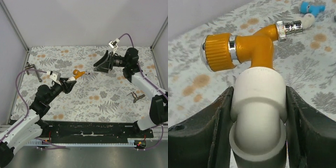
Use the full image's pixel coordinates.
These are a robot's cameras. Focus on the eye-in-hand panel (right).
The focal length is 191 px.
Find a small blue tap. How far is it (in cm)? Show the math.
Pixel: (311, 8)
Edges: (300, 7), (322, 11)
Apparent span = √((322 - 300)² + (11 - 7)²) = 22 px
Physical span ≈ 8.1 cm
Depth = focal length × physical span / apparent span = 191 × 8.1 / 22 = 70.3 cm
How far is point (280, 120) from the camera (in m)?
0.118
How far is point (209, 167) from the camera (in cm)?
7.7
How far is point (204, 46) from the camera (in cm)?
17.8
